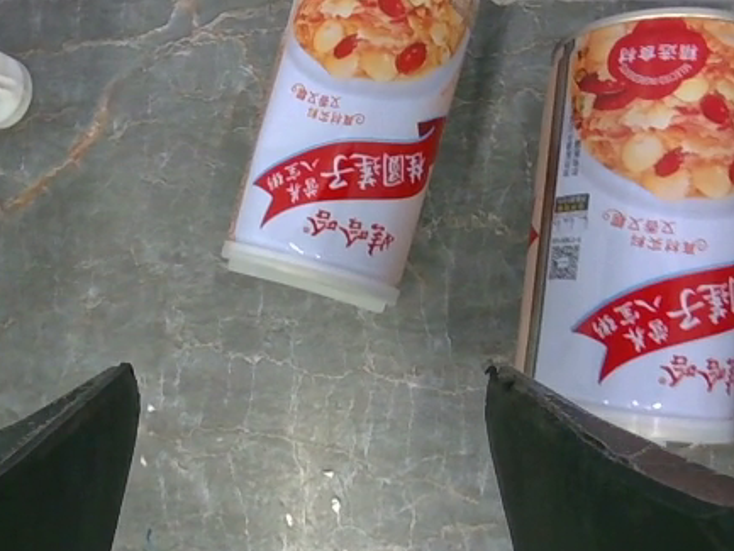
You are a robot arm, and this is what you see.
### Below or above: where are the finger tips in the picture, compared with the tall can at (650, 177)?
In the picture, the finger tips are below the tall can at (650, 177).

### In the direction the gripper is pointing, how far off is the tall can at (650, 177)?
That'd be 2.5 inches.

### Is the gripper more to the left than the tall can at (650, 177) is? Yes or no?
Yes.

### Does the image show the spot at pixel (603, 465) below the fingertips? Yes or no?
Yes.

